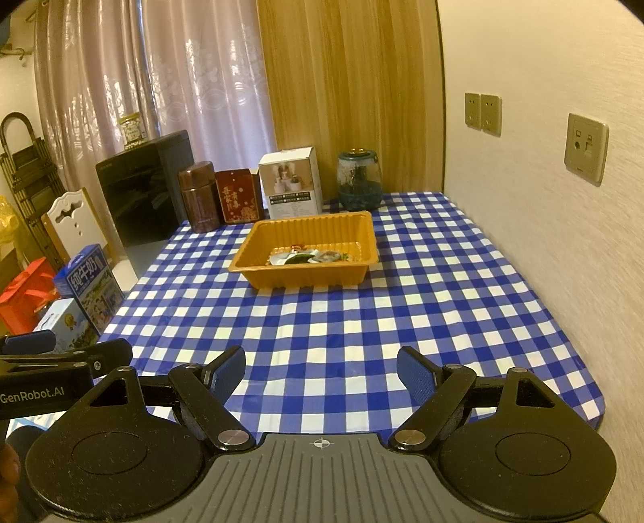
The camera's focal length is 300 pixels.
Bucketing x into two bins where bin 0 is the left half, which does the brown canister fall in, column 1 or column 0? column 0
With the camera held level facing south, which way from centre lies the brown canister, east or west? east
